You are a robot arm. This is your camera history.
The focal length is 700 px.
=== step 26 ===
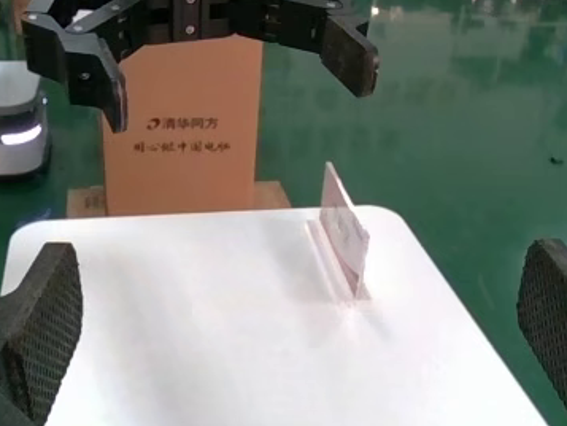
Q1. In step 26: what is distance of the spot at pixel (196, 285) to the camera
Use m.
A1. 0.867

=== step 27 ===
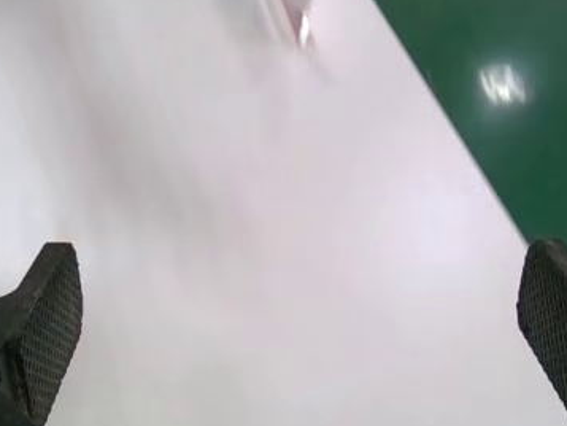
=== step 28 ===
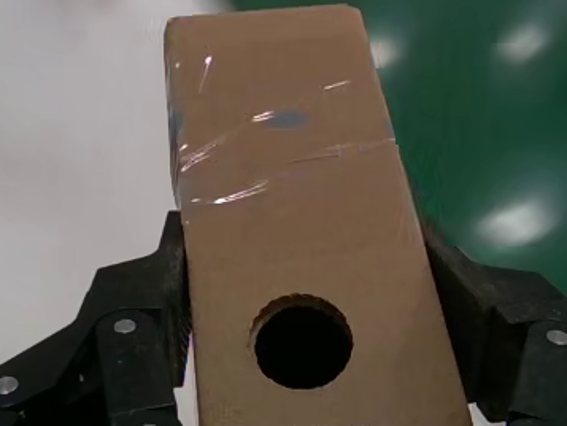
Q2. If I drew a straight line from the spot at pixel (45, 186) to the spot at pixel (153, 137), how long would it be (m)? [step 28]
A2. 0.119

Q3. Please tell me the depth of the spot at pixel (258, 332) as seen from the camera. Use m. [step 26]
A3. 0.796

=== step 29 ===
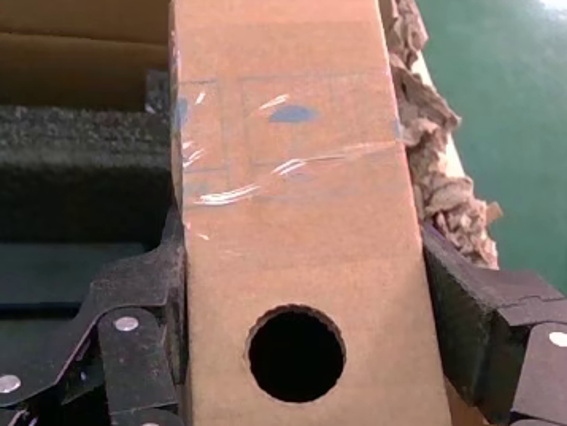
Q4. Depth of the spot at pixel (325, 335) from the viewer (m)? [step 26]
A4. 0.795

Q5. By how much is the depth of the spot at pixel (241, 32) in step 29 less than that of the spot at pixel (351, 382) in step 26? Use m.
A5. 0.573

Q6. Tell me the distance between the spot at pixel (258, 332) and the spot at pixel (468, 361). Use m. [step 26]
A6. 0.235

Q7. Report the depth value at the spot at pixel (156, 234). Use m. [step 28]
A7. 0.603

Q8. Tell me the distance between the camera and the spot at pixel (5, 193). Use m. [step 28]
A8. 0.607

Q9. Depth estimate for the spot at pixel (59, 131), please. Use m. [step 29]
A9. 0.388

